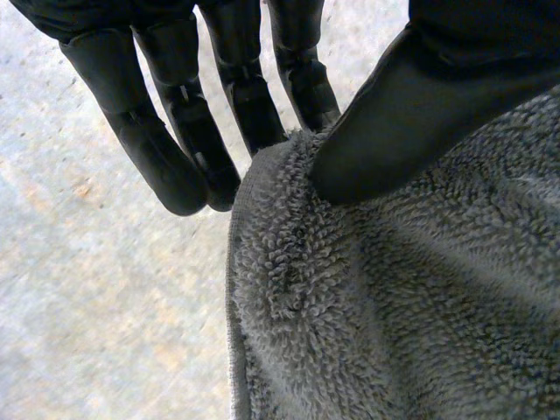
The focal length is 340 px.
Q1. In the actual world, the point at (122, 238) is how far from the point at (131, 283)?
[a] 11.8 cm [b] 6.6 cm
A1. b

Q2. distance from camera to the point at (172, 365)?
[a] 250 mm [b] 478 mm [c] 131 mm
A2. b

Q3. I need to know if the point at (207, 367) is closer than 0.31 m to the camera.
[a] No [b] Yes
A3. a

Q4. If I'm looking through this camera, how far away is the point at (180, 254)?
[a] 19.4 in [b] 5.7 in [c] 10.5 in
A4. a

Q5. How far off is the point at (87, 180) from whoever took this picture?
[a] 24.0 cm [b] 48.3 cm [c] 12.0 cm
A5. b

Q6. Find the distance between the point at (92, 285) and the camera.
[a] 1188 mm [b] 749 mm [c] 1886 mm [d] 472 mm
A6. d

